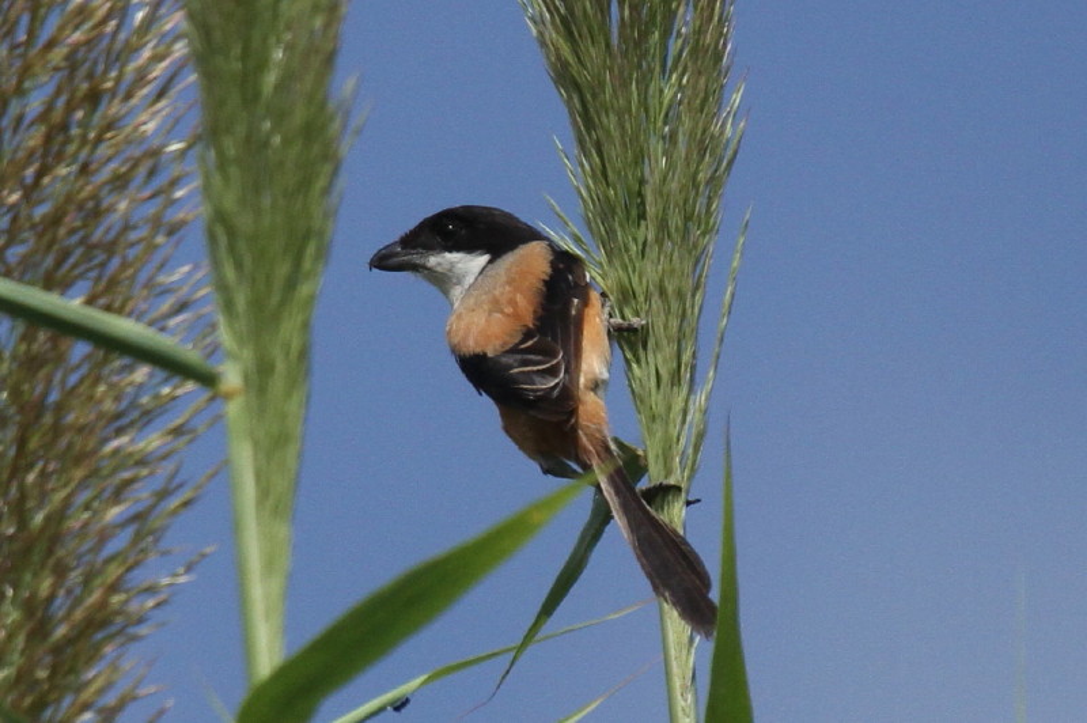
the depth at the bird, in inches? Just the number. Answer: 34.6
